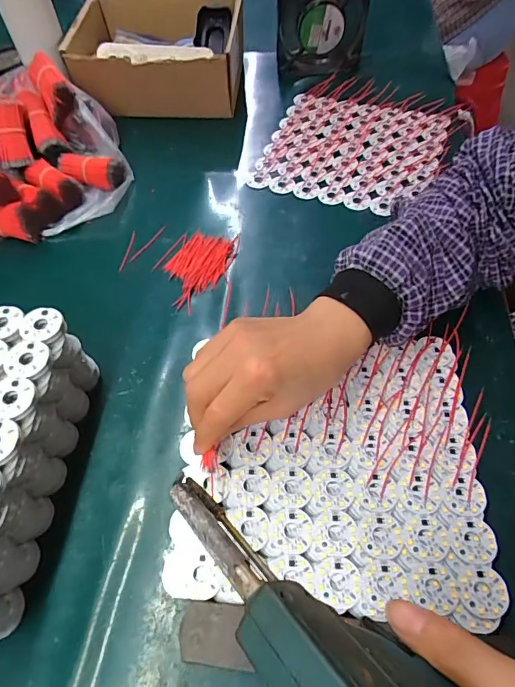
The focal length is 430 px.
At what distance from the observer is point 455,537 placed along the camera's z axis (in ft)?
0.976

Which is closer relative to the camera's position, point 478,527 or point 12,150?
point 478,527

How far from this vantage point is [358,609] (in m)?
0.276

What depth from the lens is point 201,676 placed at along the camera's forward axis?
0.874 ft

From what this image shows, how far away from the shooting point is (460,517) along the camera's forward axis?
0.304 meters

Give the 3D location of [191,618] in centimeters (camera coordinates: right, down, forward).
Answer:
(-4.3, 17.9, 27.3)

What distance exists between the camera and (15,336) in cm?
31.6

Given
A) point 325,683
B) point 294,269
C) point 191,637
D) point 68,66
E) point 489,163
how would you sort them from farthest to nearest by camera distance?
point 68,66
point 294,269
point 489,163
point 191,637
point 325,683

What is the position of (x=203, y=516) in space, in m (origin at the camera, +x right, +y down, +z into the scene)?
(-0.028, 0.088, 0.217)

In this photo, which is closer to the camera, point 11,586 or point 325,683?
point 325,683

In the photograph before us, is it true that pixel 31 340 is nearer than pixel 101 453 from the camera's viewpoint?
Yes

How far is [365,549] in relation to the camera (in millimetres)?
295

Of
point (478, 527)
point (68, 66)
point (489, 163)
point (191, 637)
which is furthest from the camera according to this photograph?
point (68, 66)

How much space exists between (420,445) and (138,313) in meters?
0.289

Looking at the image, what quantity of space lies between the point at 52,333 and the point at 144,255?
186 mm

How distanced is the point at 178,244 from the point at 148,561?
32.2 cm

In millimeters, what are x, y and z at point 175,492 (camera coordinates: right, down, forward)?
(-46, 83, 234)

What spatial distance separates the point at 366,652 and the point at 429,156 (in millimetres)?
540

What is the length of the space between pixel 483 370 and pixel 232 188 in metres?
0.345

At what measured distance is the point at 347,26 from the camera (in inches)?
23.76

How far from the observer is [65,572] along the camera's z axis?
0.988 ft

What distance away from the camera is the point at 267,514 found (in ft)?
1.017

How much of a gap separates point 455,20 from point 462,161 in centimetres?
87.5
